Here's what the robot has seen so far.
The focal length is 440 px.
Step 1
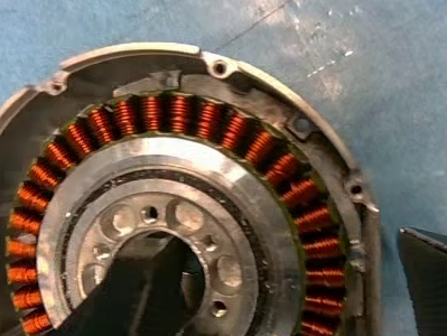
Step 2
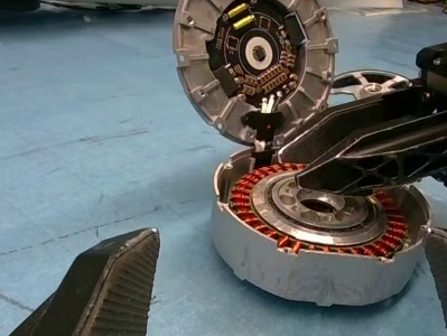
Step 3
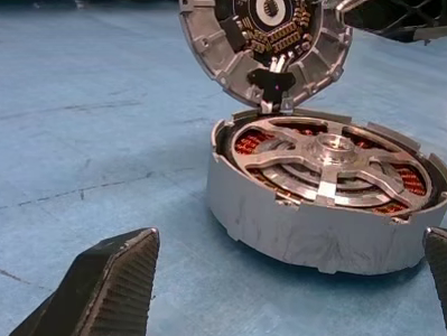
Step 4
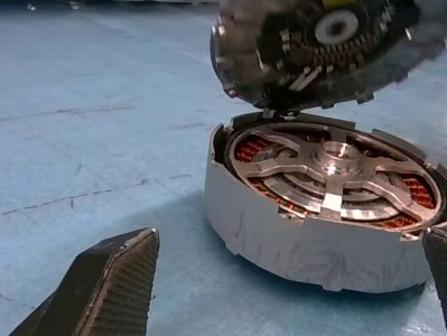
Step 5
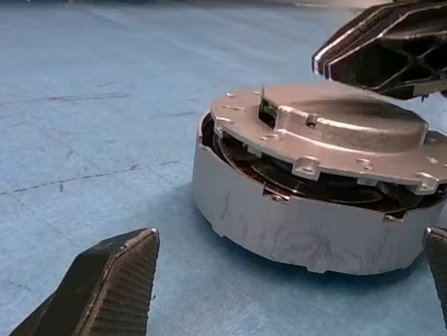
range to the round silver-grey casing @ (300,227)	13.1 cm.
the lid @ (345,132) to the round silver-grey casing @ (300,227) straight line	3.2 cm.
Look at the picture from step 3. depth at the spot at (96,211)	17.4 cm.
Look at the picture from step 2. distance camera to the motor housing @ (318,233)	16.8 cm.
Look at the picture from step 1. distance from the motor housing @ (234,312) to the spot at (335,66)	6.3 cm.
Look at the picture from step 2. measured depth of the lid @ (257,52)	22.1 cm.
